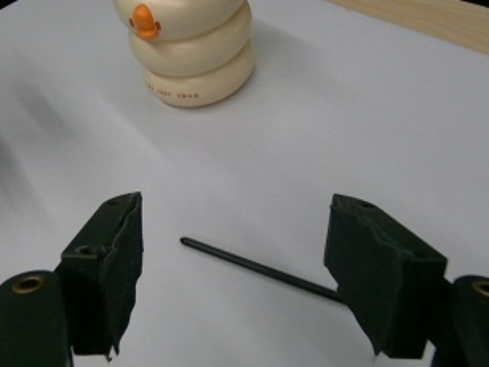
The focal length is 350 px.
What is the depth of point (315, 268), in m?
0.210
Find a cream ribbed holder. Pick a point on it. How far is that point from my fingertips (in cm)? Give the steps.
Where the fingertips would meet: at (228, 211), depth ≈ 11.2 cm
Cream ribbed holder: at (187, 34), depth ≈ 24.3 cm
Forward = object depth − fingertip depth = 24.3 − 11.2 = 13.1 cm
Right of the fingertips ≈ -1.8 cm
Down from the fingertips ≈ -11.7 cm
Total distance = √(forward² + right² + down²) = √(13.1² + (-1.8)² + (-11.7)²) = 17.7 cm
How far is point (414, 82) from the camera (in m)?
0.275
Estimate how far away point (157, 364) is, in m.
0.199
